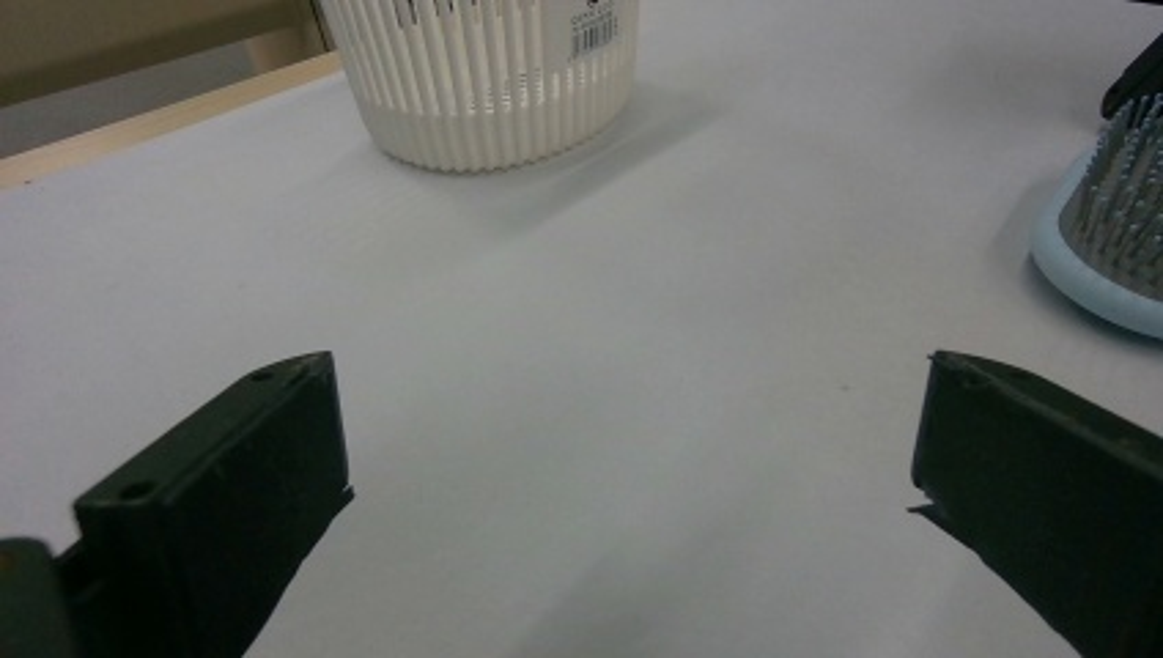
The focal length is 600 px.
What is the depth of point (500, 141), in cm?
27.8
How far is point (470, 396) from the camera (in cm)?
19.6
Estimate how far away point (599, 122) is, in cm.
29.9
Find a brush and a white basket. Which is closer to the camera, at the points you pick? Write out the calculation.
Brush: pixel (1095, 250), depth: about 20.6 cm
White basket: pixel (489, 78), depth: about 25.7 cm
Compare the depths: 20.6 < 25.7
Closer: brush
